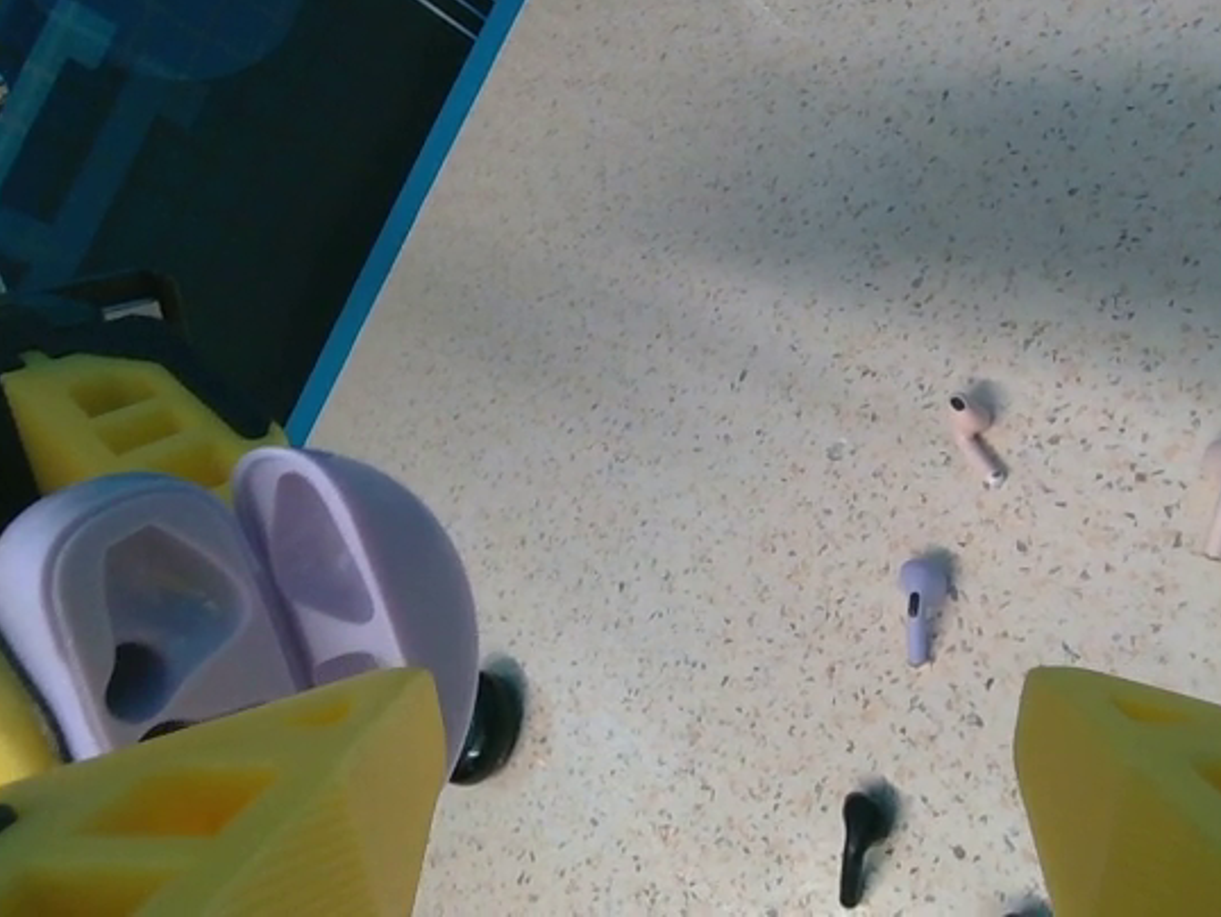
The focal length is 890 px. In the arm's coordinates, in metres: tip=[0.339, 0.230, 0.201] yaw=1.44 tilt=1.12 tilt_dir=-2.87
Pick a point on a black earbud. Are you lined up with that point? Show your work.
Black earbud: at (859, 843)
Going straight down, the gripper lands at: (1206, 805)
Gap right in the image: about -0.096 m
Gap up in the image: about -0.005 m
Image right, in the arm's axes = (cos(yaw), sin(yaw)) = (cos(1.44), sin(1.44)) = (0.130, 0.991)
Image up, in the arm's axes = (-sin(yaw), cos(yaw)) = (-0.991, 0.130)
Move = gap right * image right + gap up * image up = -0.096 * (0.130, 0.991) + (-0.005) * (-0.991, 0.130) = (-0.008, -0.096) m
Goal = tip + move = (0.339, 0.230) + (-0.008, -0.096) = (0.331, 0.134) m
Length of the move = sqrt((-0.008)^2 + (-0.096)^2) = 0.096 m
Lined up (within 0.02 m)? 0.096 >= 0.02, so no
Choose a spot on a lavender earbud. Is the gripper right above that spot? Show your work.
Lavender earbud: at (920, 604)
Going straight down, the gripper lands at: (1206, 805)
Gap right in the image: about -0.064 m
Gap up in the image: about 0.060 m
Image right, in the arm's axes = (cos(yaw), sin(yaw)) = (cos(1.44), sin(1.44)) = (0.130, 0.991)
Image up, in the arm's axes = (-sin(yaw), cos(yaw)) = (-0.991, 0.130)
Move = gap right * image right + gap up * image up = -0.064 * (0.130, 0.991) + 0.060 * (-0.991, 0.130) = (-0.068, -0.056) m
Goal = tip + move = (0.339, 0.230) + (-0.068, -0.056) = (0.271, 0.174) m
Length of the move = sqrt((-0.068)^2 + (-0.056)^2) = 0.088 m
Lined up (within 0.02 m)? 0.088 >= 0.02, so no
